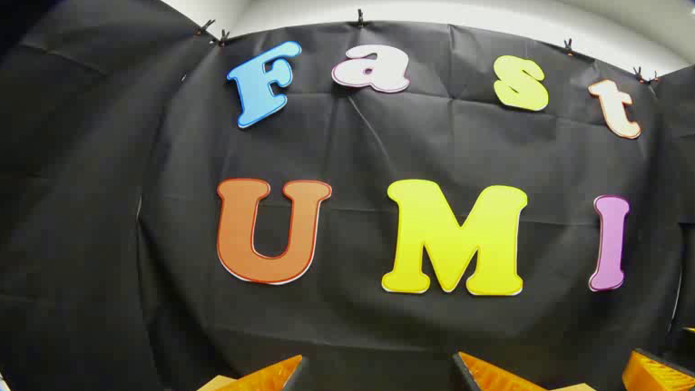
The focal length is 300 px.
**what depth is pixel (340, 158) at
Use a full sentence.**
Judging by eye, pixel (340, 158) is 71.4 cm from the camera.

**How distant is pixel (401, 40) from pixel (340, 158)? Use a full sentence.**
The estimated distance from pixel (401, 40) to pixel (340, 158) is 51.4 cm.

**Camera distance of pixel (377, 336)? Use a full sentence.**
Pixel (377, 336) has a depth from the camera of 57.6 cm.

**How far is it from pixel (162, 147) over to pixel (350, 143)? Use a full sentence.**
As the crow flies, pixel (162, 147) to pixel (350, 143) is 56.0 cm.

**Tell me how far into the scene pixel (162, 147) sits, measured from the camera. Use a full sentence.**
Pixel (162, 147) appears at a camera distance of 73.4 cm.

**In this image, which is closer: pixel (491, 381) or pixel (484, 230)? Use a full sentence.**
Comparing how far pixel (491, 381) and pixel (484, 230) are from the camera, the nearer is pixel (491, 381).

**I'd like to know the distance between pixel (491, 381) and pixel (377, 336). Use a full sentence.**
Pixel (377, 336) lies at a distance from pixel (491, 381) of about 55.7 cm.

